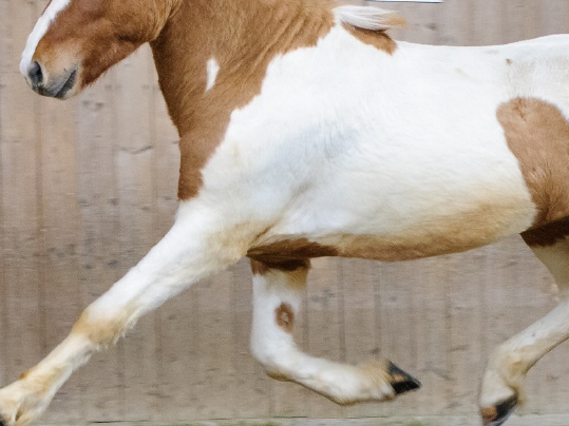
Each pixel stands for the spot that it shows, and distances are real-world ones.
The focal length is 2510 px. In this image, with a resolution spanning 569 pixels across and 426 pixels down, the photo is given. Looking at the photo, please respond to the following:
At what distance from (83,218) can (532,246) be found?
2.54 m

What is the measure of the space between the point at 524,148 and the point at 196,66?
3.32 ft

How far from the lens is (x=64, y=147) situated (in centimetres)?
1053

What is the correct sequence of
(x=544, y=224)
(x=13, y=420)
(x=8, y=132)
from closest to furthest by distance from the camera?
(x=13, y=420)
(x=544, y=224)
(x=8, y=132)

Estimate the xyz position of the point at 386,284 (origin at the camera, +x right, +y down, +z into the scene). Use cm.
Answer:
(45, 31, 1103)

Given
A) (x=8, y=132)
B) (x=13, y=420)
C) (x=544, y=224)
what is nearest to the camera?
(x=13, y=420)

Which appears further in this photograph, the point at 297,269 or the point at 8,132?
the point at 8,132

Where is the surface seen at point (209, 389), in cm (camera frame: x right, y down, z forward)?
(-32, 75, 1074)

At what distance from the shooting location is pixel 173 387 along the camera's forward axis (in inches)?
421

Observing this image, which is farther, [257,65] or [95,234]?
[95,234]

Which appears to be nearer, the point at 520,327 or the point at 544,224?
the point at 544,224

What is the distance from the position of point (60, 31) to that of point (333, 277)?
3.97m

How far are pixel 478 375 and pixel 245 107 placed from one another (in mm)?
3991

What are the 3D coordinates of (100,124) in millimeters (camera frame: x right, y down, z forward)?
(-773, -371, 10589)

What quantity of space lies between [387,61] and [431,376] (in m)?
3.63

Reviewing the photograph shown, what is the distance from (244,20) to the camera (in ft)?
24.8

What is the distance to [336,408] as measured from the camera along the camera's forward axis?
35.9 feet

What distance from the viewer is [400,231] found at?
7557 millimetres

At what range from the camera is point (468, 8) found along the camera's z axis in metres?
11.2

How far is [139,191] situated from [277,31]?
3176 mm

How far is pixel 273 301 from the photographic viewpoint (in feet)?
26.0

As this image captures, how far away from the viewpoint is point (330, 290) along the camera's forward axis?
35.9ft

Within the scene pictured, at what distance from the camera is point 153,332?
420 inches
